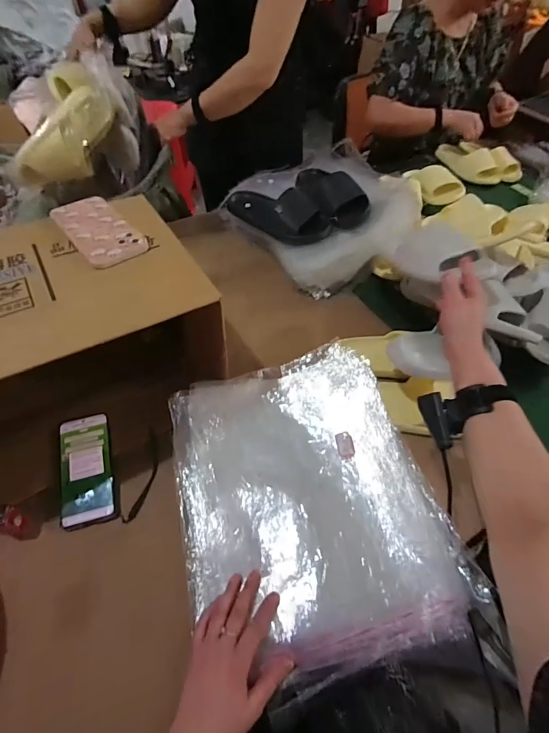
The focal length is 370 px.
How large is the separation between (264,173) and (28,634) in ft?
3.591

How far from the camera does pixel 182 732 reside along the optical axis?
37.5 centimetres

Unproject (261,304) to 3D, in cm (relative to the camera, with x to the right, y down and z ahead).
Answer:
(-3.0, -14.5, 85.4)

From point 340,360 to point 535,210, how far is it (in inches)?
31.79

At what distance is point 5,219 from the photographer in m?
0.887

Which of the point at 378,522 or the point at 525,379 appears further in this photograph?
the point at 525,379

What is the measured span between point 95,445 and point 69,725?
1.053 feet

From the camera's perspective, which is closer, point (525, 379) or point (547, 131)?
point (525, 379)

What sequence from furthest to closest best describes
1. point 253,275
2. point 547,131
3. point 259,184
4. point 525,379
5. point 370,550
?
point 547,131 → point 259,184 → point 253,275 → point 525,379 → point 370,550

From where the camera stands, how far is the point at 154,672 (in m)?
0.452

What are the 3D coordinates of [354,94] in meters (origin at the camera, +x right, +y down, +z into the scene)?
(0.323, -1.093, 1.471)

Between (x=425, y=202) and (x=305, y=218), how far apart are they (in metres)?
0.402

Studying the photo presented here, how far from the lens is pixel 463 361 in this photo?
1.493 feet

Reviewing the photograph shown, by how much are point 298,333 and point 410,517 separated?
1.479ft

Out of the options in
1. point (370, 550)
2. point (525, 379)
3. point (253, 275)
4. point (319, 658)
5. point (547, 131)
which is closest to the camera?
point (319, 658)

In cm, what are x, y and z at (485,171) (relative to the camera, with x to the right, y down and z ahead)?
(70.4, -65.0, 122.0)

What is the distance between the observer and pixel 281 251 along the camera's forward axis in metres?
0.870

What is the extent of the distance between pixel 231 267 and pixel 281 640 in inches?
28.05

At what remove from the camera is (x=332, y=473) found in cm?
55.4

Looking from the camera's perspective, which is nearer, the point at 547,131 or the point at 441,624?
the point at 441,624

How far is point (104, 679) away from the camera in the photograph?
433mm

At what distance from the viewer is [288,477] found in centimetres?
55.2

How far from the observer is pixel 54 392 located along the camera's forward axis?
608mm
